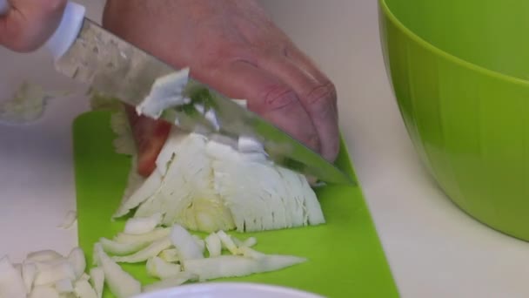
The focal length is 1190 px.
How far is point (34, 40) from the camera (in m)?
0.637
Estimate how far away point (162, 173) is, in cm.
72.6
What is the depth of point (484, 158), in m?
0.661
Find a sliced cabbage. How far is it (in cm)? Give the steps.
Position in the image: (224, 188)
Endpoints: (147, 179), (318, 202)
Apparent size = sqrt((318 - 147)^2 + (202 - 179)^2) = 173 px
Physical size: about 10.5 cm
Distance = focal length * physical size / apparent size = 1190 * 10.5 / 173 = 72.2 cm
